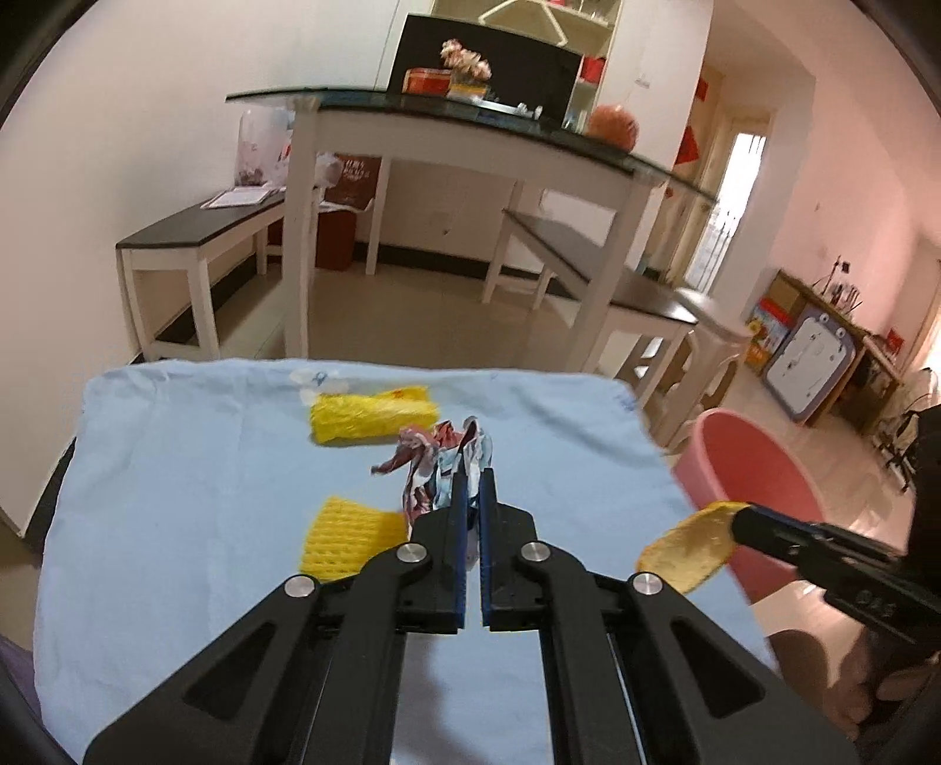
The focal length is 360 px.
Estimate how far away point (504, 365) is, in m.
1.29
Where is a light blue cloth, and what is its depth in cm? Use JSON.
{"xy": [193, 465], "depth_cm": 18.9}
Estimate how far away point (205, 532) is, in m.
0.16
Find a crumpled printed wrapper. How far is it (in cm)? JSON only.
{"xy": [438, 465], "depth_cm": 14.3}
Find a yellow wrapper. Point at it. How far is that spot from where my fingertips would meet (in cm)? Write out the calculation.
Where the fingertips would meet: at (471, 481), depth ≈ 13.1 cm
Yellow wrapper: at (373, 415), depth ≈ 24.7 cm
Ahead = object depth − fingertip depth = 24.7 − 13.1 = 11.6 cm
Right of the fingertips ≈ -6.9 cm
Down from the fingertips ≈ -1.5 cm
Straight-line distance = √(ahead² + right² + down²) = √(11.6² + (-6.9)² + (-1.5)²) = 13.6 cm
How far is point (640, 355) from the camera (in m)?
1.13
